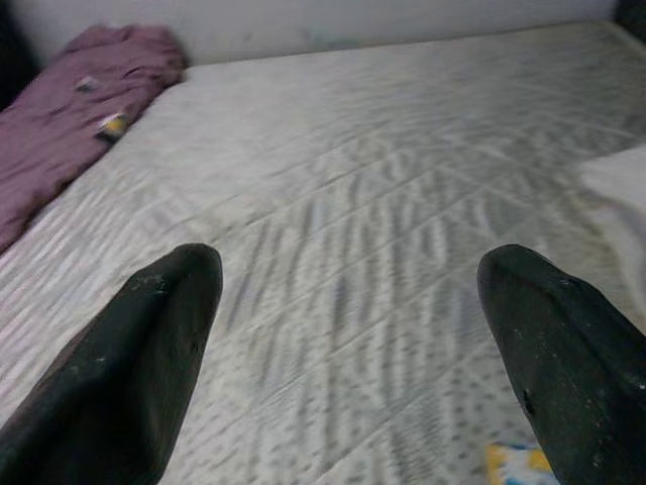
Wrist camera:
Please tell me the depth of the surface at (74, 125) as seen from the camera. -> About 103.7 cm from the camera.
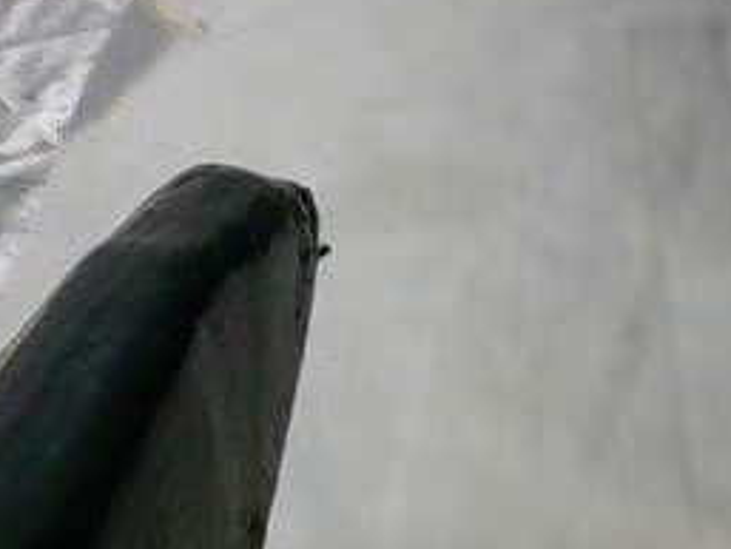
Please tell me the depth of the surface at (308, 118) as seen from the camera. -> About 32.6 cm from the camera.
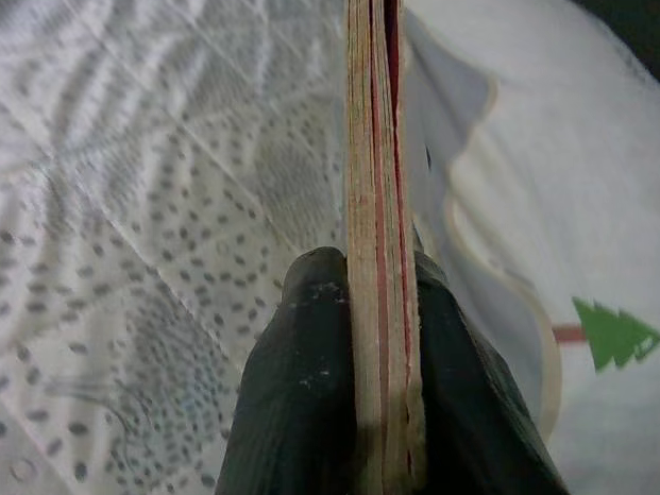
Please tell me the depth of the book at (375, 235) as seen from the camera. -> About 6.6 cm from the camera.
